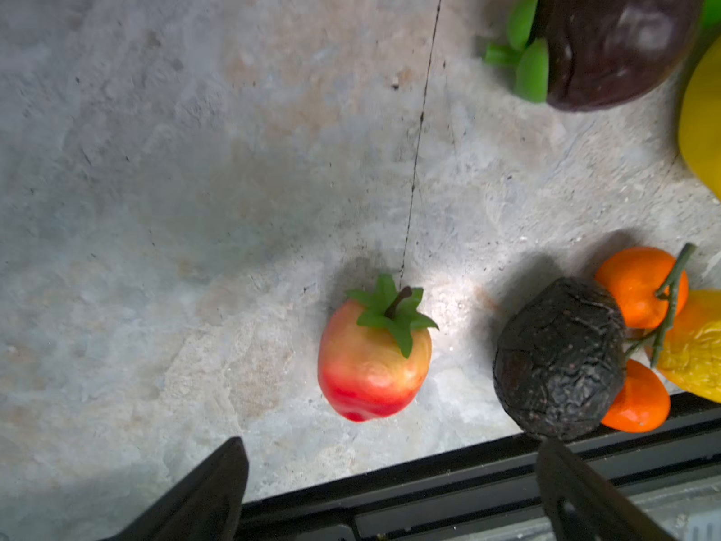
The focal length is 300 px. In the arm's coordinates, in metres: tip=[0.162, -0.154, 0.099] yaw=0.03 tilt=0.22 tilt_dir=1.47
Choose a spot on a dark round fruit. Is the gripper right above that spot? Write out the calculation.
Dark round fruit: at (560, 359)
Going straight down, the gripper lands at: (384, 373)
Gap right in the picture ~ 0.082 m
Gap up in the picture ~ 0.004 m
Picture right, in the arm's axes = (cos(yaw), sin(yaw)) = (cos(0.03), sin(0.03)) = (1.000, 0.030)
Picture up, in the arm's axes = (-sin(yaw), cos(yaw)) = (-0.030, 1.000)
Move = gap right * picture right + gap up * picture up = 0.082 * (1.000, 0.030) + 0.004 * (-0.030, 1.000) = (0.082, 0.006) m
Goal = tip + move = (0.162, -0.154) + (0.082, 0.006) = (0.244, -0.148) m
Distance to move = sqrt(0.082**2 + 0.006**2) = 0.082 m
Lined up (within 0.02 m)? 0.082 >= 0.02, so no
